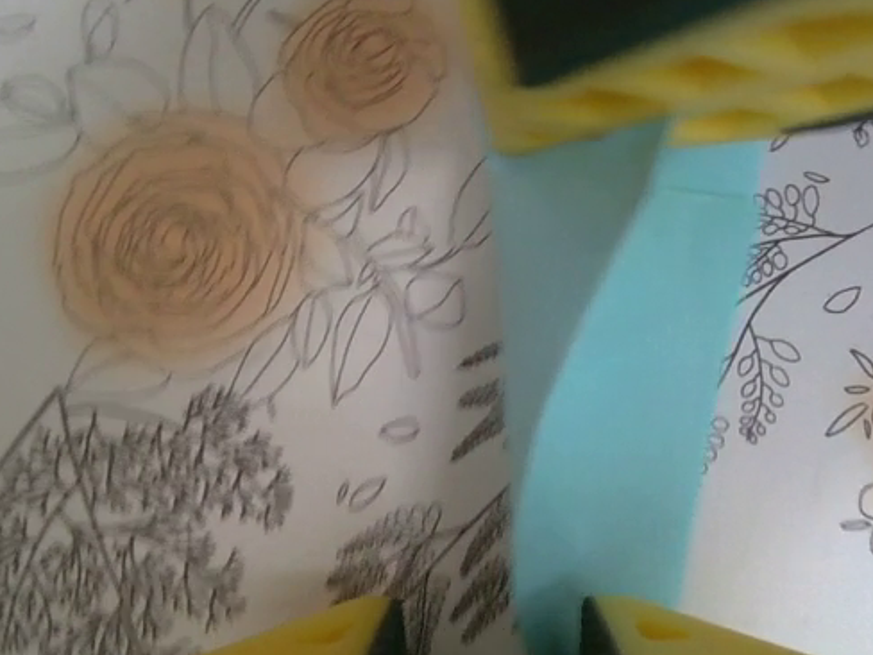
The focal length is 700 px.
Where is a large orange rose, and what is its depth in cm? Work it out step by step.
Location: (177, 249)
Opposite edges: (56, 272), (287, 206)
Size in pixels = √((287 − 56)² + (272 − 206)²) = 240 px
Real size ≈ 3.7 cm
Depth = focal length × real size / size in pixels = 700 × 3.7 / 240 = 10.8 cm
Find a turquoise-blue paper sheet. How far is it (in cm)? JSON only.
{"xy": [627, 290], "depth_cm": 10.0}
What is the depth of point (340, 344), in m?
0.106
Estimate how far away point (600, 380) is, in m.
0.100
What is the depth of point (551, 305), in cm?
9.9
